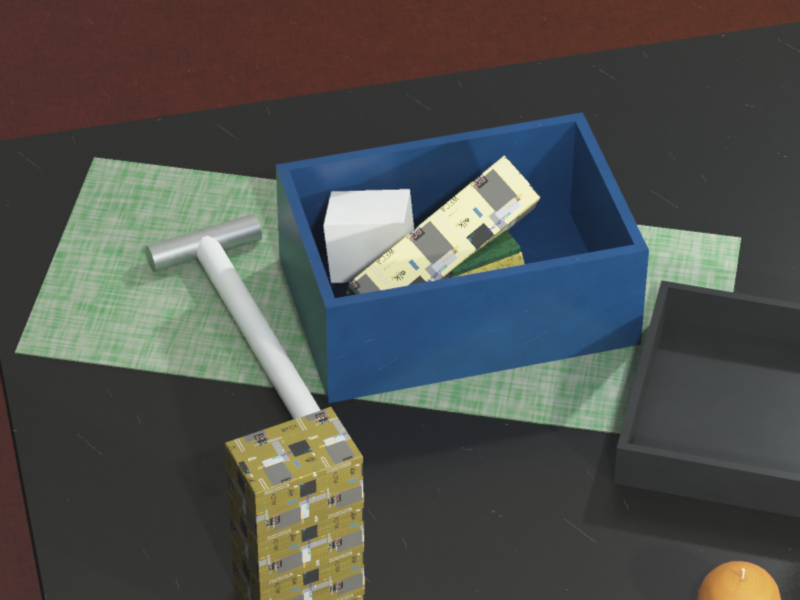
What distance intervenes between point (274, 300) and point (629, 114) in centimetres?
44.9

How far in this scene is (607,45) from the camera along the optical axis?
4119 mm

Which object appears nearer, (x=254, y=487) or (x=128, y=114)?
(x=254, y=487)

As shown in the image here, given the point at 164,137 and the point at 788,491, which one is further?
the point at 164,137

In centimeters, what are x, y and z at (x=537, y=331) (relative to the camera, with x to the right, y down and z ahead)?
(12.6, 2.9, 254.4)

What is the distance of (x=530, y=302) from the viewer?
251.6 centimetres

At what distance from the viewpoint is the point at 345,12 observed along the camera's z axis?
4.176 m

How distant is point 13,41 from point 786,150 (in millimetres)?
1656

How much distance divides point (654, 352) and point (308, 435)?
435mm

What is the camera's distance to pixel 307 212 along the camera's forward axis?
2631mm

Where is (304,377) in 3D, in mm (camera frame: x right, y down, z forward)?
(-88, 71, 2561)

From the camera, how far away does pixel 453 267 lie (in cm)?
253.2

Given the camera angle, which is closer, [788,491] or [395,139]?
[788,491]

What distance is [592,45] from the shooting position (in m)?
4.119

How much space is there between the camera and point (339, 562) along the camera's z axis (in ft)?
7.596

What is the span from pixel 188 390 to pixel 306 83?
5.105 ft

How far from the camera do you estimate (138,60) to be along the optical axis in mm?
4092
